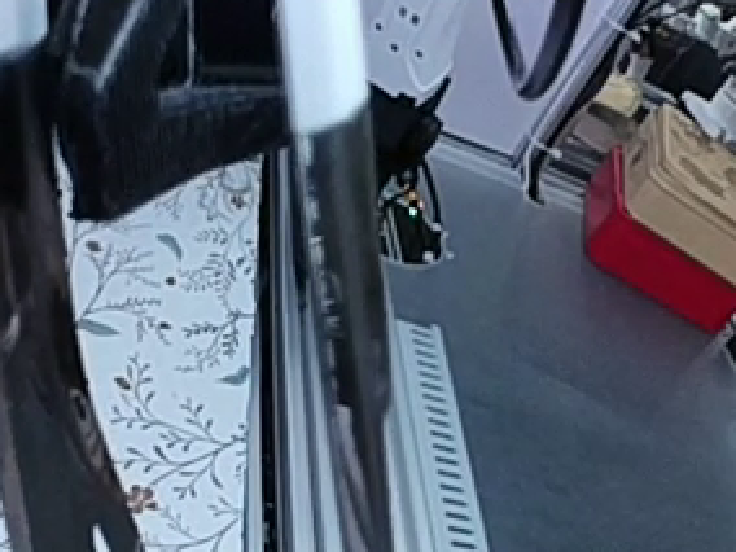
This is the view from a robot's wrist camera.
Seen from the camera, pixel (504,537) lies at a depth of 536mm.
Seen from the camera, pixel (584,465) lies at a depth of 625mm.
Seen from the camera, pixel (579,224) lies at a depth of 934mm.
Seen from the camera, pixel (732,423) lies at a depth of 767mm.
